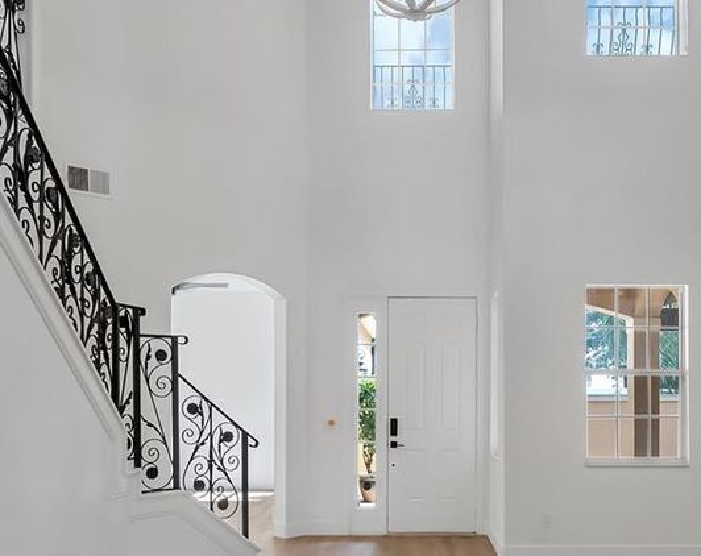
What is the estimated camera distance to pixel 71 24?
629 cm

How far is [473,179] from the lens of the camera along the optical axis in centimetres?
794

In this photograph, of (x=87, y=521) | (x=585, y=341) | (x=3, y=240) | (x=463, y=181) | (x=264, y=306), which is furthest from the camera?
(x=264, y=306)

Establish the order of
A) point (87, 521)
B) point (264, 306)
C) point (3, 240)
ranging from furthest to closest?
1. point (264, 306)
2. point (87, 521)
3. point (3, 240)

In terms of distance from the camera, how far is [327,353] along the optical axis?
781 centimetres

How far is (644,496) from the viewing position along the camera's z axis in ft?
21.5

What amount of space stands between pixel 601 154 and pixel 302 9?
3.40 m

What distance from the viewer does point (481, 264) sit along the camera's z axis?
25.8 ft

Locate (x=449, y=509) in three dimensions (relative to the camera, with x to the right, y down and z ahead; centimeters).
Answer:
(102, 236, 764)

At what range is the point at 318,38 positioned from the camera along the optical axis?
8.13 metres

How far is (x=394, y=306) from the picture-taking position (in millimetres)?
7884

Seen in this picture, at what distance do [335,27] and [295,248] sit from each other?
2.33 m

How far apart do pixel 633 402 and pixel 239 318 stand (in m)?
6.13

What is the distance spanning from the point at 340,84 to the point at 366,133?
0.58m

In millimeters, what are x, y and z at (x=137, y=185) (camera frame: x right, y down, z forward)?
(-1829, -787, 6629)

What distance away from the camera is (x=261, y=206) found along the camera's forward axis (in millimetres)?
7546

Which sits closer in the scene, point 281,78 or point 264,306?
point 281,78

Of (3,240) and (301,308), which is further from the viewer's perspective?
(301,308)

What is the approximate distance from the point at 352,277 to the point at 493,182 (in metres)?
1.68

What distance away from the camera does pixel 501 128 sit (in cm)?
702

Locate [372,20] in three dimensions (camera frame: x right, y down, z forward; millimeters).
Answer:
(222, -2652, 8204)

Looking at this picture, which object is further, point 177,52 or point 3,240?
point 177,52

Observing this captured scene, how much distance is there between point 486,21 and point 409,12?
12.7 ft
